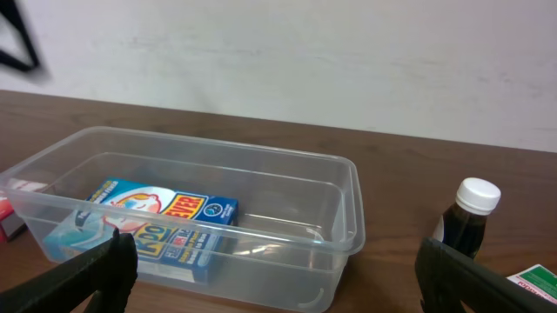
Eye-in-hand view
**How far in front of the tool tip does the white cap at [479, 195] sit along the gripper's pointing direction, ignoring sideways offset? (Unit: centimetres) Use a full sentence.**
The remaining forward travel before the fingers are even with the white cap at [479, 195] is 13.2 centimetres.

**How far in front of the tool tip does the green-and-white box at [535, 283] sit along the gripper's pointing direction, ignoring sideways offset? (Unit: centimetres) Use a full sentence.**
The remaining forward travel before the fingers are even with the green-and-white box at [535, 283] is 11.9 centimetres.

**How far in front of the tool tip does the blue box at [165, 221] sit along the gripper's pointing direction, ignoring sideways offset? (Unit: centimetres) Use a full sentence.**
The remaining forward travel before the fingers are even with the blue box at [165, 221] is 9.8 centimetres.

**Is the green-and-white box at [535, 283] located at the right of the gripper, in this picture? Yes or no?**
yes

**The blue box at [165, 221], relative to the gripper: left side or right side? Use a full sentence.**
Horizontally, the blue box at [165, 221] is offset from the gripper to the left.

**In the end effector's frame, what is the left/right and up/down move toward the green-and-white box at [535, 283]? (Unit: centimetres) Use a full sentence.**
Aligning the claw with the green-and-white box at [535, 283] in the gripper frame takes 24.2 centimetres right and 14.6 centimetres down.

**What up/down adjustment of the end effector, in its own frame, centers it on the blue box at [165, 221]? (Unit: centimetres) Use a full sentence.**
The gripper's vertical error to the blue box at [165, 221], expressed in its own frame, is 6.1 centimetres down.

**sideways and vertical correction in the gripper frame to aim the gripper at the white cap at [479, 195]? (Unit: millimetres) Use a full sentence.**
To line the gripper up with the white cap at [479, 195] in its own frame, it should move 172 millimetres right and 58 millimetres down.

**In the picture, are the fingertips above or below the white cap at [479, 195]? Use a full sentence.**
The fingertips appear below the white cap at [479, 195] in the picture.

